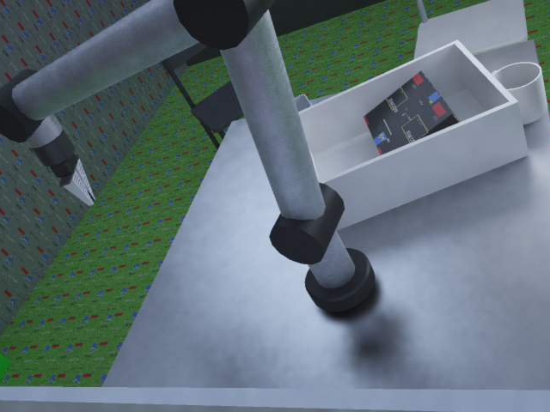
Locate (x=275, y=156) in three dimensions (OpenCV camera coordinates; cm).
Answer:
(0.1, -6.7, 72.4)

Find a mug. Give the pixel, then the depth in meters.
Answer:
[527,93], 1.011 meters

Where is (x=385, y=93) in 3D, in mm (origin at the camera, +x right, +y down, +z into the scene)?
(249, -255, 1211)

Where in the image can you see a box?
(409, 115)

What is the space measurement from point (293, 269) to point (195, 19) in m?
0.571

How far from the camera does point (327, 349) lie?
86.6 cm

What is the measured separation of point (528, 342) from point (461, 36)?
1808mm

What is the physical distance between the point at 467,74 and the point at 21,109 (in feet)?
2.912

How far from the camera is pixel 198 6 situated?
57.3 centimetres

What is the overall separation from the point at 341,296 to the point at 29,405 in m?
0.487

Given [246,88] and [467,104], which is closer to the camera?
[246,88]

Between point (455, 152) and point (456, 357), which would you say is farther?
point (455, 152)

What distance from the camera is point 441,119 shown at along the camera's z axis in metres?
1.014

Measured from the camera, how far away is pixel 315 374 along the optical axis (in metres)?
0.842

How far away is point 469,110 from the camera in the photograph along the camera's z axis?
1157 mm

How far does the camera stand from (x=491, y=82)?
99.2 centimetres

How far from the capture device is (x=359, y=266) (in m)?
0.920

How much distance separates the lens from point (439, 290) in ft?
2.810

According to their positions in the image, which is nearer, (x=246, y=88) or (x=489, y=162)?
(x=246, y=88)
